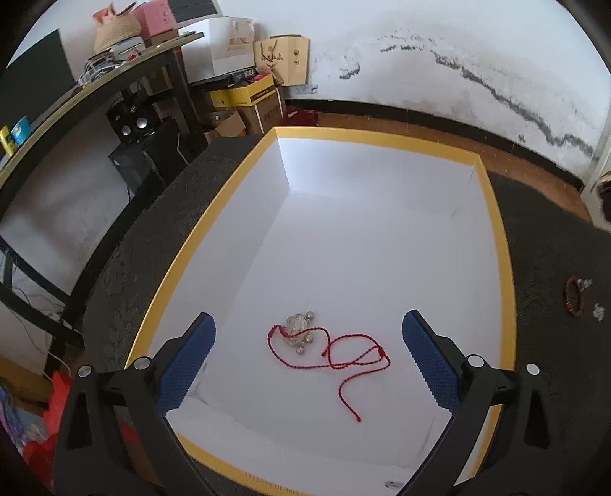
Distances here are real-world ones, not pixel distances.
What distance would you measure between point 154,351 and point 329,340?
0.154 meters

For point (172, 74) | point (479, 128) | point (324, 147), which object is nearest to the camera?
point (324, 147)

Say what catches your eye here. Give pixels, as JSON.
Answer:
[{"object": "red-cord pendant", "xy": [328, 349]}]

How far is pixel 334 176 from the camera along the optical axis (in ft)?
0.947

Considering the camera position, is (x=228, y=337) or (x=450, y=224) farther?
(x=450, y=224)

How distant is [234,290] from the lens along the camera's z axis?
240mm

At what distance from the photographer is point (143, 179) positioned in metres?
0.851

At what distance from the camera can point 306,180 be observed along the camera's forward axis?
0.309 meters

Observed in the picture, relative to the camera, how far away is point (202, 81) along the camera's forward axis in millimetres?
855

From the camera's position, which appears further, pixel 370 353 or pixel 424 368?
pixel 370 353

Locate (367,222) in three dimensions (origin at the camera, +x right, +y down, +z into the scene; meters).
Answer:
(0.076, -0.031, 0.285)

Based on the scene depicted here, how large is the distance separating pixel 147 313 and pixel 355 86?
1565mm

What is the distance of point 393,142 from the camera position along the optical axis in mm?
221

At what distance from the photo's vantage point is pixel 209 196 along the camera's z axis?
0.360m

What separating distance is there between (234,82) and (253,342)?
1105 millimetres

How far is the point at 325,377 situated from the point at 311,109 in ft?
5.412

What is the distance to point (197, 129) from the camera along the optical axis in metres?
0.756

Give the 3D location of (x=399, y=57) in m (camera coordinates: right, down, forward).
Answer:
(0.532, -1.089, 0.939)
